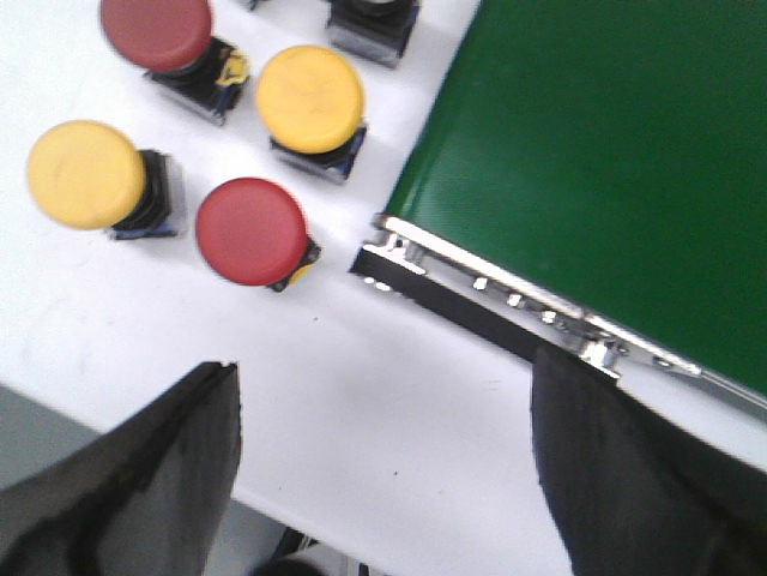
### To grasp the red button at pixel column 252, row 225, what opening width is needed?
It measures about 4 cm.

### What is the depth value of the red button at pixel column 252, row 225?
Roughly 20 cm.

